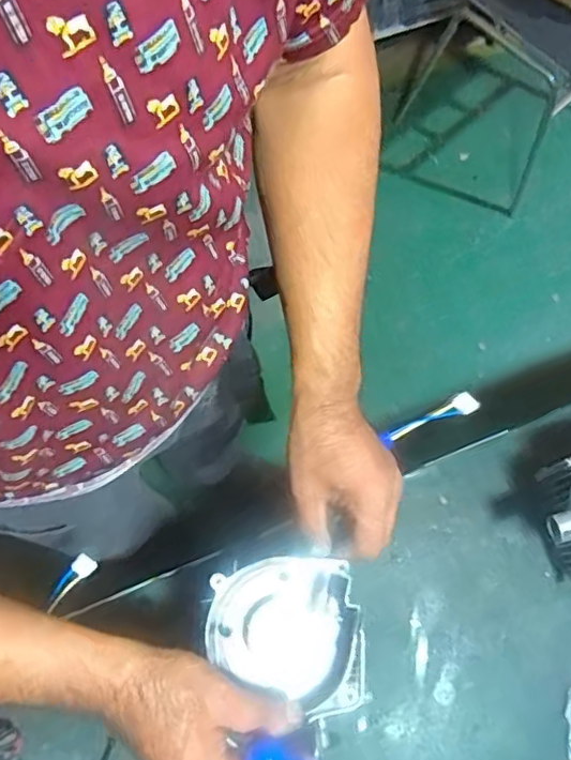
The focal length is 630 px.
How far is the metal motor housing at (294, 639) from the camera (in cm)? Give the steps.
Endpoints: (309, 555), (309, 722)
Real size ≈ 13.0 cm
Size in pixels = 722 - 555 = 167 px
Depth = focal length × real size / size in pixels = 630 × 13.0 / 167 = 49.0 cm
